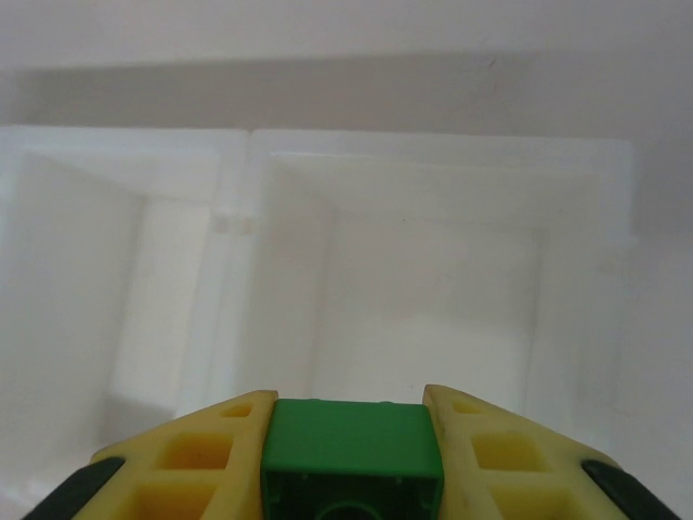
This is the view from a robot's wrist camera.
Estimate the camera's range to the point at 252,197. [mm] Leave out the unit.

145

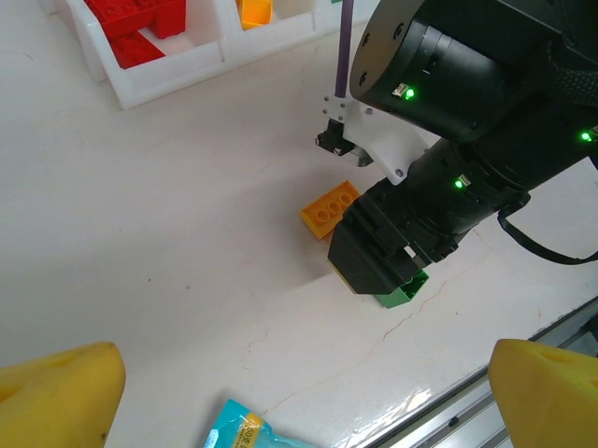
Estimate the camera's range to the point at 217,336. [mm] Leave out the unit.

284

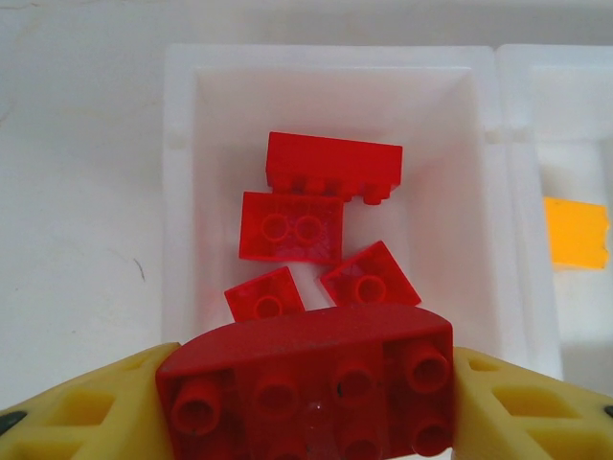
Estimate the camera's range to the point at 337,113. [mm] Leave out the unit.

162

